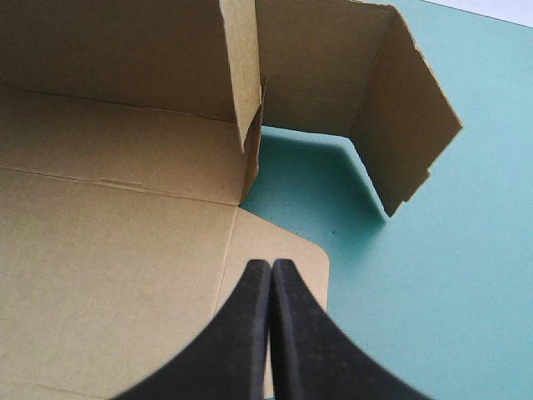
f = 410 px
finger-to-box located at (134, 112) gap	14.7 inches
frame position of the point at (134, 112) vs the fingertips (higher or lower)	higher
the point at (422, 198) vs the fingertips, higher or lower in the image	higher
